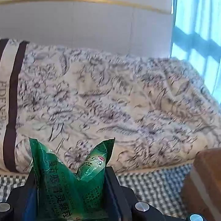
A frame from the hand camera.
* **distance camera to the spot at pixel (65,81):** 76 centimeters
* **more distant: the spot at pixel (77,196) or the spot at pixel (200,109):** the spot at pixel (200,109)
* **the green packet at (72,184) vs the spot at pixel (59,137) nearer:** the green packet at (72,184)
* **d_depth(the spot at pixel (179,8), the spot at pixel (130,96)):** 53 centimeters
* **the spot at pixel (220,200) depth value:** 33 centimeters
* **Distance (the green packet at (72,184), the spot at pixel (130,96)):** 69 centimeters
